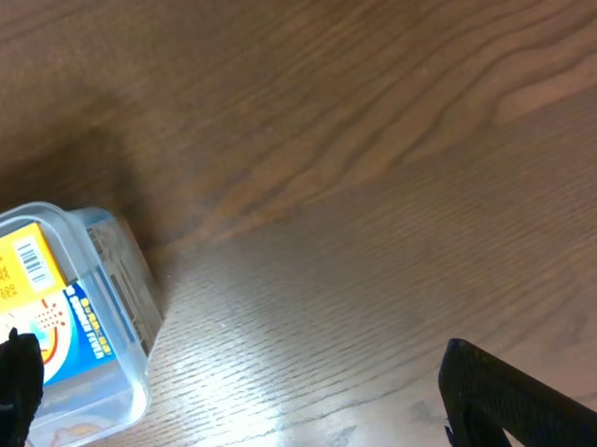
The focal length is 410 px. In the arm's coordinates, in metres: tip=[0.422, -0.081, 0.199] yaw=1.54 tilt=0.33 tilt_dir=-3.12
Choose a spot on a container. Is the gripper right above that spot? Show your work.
Container: at (85, 248)
Where the gripper would land: (247, 240)
Offset right in the image ~ -0.087 m
Offset up in the image ~ 0.007 m
Image right, in the arm's axes = (cos(yaw), sin(yaw)) = (cos(1.54), sin(1.54)) = (0.031, 1.000)
Image up, in the arm's axes = (-sin(yaw), cos(yaw)) = (-1.000, 0.031)
Move = offset right * image right + offset up * image up = -0.087 * (0.031, 1.000) + 0.007 * (-1.000, 0.031) = (-0.010, -0.087) m
Target = tip + move = (0.422, -0.081) + (-0.010, -0.087) = (0.412, -0.168) m
Distance to move = sqrt((-0.010)**2 + (-0.087)**2) = 0.088 m
Lined up (within 0.02 m)? 0.088 >= 0.02, so no
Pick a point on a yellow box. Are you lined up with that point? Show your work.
Yellow box: at (4, 273)
Where the gripper would land: (247, 240)
Offset right in the image ~ -0.130 m
Offset up in the image ~ -0.006 m
Image right, in the arm's axes = (cos(yaw), sin(yaw)) = (cos(1.54), sin(1.54)) = (0.031, 1.000)
Image up, in the arm's axes = (-sin(yaw), cos(yaw)) = (-1.000, 0.031)
Move = offset right * image right + offset up * image up = -0.130 * (0.031, 1.000) + (-0.006) * (-1.000, 0.031) = (0.002, -0.130) m
Target = tip + move = (0.422, -0.081) + (0.002, -0.130) = (0.424, -0.211) m
Distance to move = sqrt(0.002**2 + (-0.130)**2) = 0.130 m
Lined up (within 0.02 m)? 0.130 >= 0.02, so no
